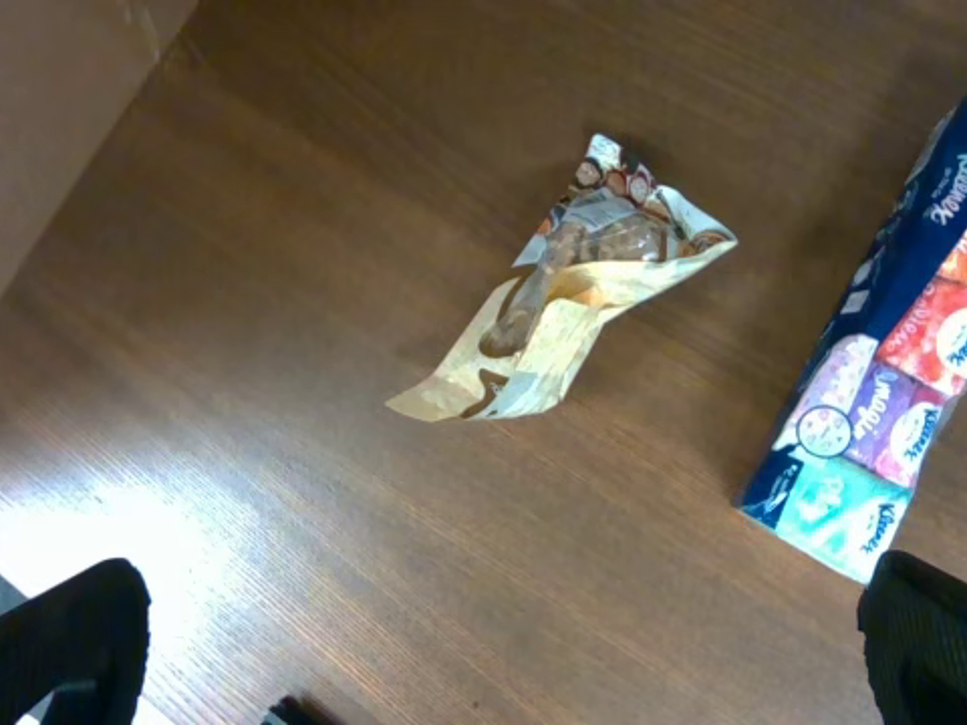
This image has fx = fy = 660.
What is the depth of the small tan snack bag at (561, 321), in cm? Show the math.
Physical size ≈ 16.8 cm
Edges: (487, 418), (666, 187)
Size in pixels = √((666 − 487)² + (418 − 187)²) = 292 px
Depth = focal length × physical size ÷ size in pixels = 660 × 16.8 ÷ 292 = 38.0 cm
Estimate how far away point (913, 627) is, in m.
0.083
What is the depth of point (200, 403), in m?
0.458
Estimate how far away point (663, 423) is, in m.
0.409
